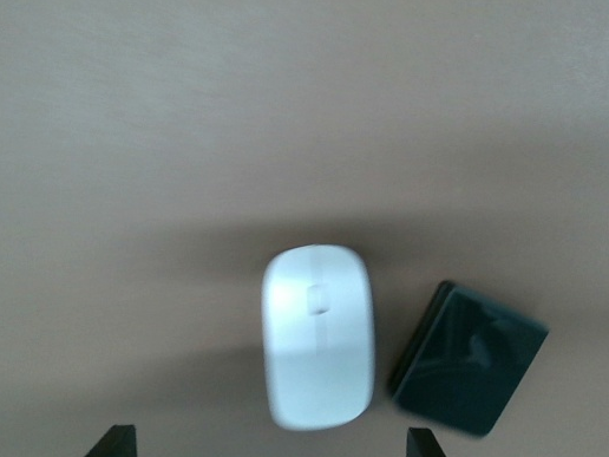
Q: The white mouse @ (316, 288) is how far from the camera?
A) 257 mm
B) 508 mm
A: A
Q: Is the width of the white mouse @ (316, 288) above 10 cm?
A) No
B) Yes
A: A
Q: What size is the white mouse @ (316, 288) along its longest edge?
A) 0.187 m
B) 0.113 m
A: B
